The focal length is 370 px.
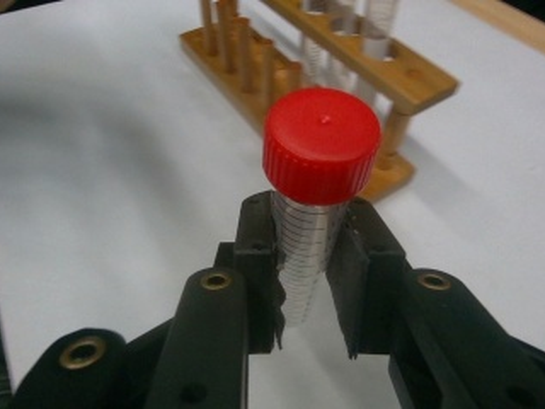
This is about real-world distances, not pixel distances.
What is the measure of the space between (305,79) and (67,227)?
0.202 meters

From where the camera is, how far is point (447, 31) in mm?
389

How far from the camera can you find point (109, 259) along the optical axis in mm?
225

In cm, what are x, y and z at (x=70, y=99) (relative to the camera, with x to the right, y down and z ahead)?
(-17.3, -9.0, 31.2)

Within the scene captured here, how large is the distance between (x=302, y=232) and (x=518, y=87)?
0.355 meters

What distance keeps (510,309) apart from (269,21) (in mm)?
345

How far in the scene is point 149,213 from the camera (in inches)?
9.71

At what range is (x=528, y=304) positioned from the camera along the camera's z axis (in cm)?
21.7

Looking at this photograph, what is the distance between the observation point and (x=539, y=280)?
22.7 cm

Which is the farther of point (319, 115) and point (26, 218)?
point (26, 218)

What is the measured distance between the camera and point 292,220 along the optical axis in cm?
7.6

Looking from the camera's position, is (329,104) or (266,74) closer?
(329,104)

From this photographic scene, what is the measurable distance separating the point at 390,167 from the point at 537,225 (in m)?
0.105

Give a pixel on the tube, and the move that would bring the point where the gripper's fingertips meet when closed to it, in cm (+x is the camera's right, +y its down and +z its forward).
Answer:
(307, 247), offset (0.1, 0.3, -2.9)

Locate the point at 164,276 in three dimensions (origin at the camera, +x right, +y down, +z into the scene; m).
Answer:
(-0.065, 0.043, 0.220)

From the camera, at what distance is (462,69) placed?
0.351 m

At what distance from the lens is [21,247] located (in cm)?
22.7

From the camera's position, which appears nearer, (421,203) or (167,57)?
(421,203)
